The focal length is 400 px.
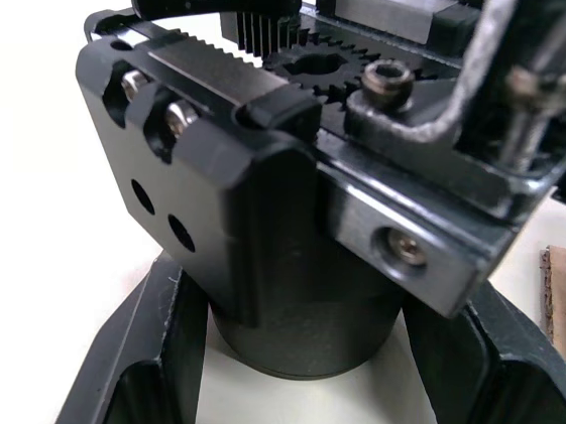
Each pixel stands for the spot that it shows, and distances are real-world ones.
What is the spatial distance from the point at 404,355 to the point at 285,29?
0.075 meters

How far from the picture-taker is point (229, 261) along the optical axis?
50mm

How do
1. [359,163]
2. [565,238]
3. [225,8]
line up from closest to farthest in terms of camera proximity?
[359,163] < [225,8] < [565,238]

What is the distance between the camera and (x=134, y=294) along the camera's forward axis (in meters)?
0.066

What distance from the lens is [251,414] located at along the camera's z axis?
0.270ft

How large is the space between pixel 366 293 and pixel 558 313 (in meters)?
0.066

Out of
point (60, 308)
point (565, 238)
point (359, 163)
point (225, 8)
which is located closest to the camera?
point (359, 163)

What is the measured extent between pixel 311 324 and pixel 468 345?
0.083 ft

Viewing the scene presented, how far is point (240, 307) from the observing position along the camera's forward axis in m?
0.054

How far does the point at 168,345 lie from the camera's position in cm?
5.9

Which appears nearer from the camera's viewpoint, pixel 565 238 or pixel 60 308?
pixel 60 308

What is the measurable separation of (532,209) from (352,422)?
0.194 feet

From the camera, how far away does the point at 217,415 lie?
0.269 ft

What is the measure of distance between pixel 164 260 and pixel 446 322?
5.2 centimetres

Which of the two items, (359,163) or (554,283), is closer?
(359,163)

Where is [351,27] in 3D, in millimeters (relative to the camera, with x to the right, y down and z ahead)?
(12, -33, 71)

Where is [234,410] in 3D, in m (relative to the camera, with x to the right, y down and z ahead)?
(-0.010, 0.042, 0.083)

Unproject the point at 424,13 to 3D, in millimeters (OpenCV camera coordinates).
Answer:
(22, -31, 63)

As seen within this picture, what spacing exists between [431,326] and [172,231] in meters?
0.051

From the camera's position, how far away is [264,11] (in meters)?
0.072

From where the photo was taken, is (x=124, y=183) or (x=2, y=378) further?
(x=2, y=378)

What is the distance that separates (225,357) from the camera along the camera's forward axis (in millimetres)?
91

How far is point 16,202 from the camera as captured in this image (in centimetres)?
11.9
